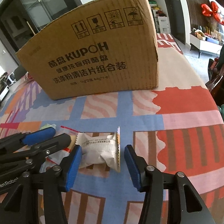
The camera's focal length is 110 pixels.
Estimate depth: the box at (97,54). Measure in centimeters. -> 13.2
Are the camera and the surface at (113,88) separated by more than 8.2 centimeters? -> yes
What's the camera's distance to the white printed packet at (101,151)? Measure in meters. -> 0.103
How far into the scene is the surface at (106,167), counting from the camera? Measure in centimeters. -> 11.9
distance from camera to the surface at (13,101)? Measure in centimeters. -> 38.7
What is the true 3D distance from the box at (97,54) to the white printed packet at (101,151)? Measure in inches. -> 4.8
